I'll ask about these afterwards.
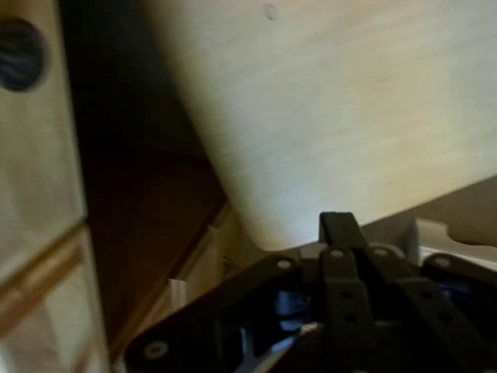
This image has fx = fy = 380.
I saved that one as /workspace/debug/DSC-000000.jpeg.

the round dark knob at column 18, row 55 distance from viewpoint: 17 centimeters
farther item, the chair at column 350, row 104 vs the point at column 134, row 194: the point at column 134, row 194
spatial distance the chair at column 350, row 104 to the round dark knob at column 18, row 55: 31 centimeters
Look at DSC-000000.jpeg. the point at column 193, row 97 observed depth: 44 centimeters
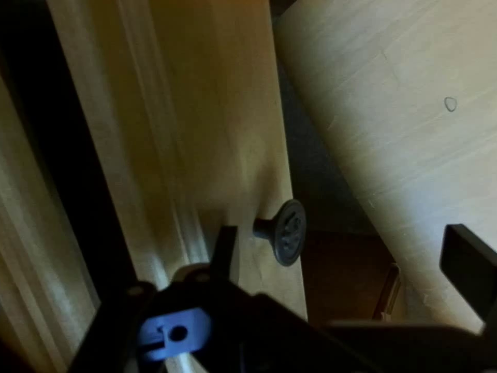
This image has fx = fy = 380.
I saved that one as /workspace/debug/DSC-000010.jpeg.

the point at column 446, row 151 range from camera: 36 centimeters
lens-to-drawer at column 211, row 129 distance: 16 centimeters
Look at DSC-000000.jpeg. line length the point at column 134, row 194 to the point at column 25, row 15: 63 centimeters
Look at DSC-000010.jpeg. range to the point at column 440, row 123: 36 centimeters
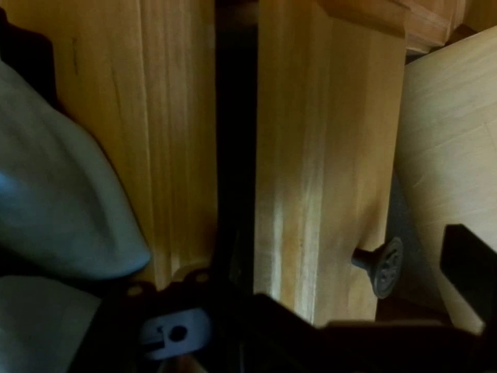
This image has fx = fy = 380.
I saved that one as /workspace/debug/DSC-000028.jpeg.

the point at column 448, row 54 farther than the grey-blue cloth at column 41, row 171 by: 24 centimeters
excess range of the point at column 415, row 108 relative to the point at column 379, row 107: 21 centimeters
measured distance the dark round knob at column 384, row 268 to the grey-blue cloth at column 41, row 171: 15 centimeters
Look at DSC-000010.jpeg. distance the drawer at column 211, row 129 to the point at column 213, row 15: 4 centimeters
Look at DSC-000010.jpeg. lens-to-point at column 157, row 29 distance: 13 centimeters
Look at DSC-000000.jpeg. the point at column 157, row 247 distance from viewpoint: 66 centimeters
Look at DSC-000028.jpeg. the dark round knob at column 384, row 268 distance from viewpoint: 18 centimeters
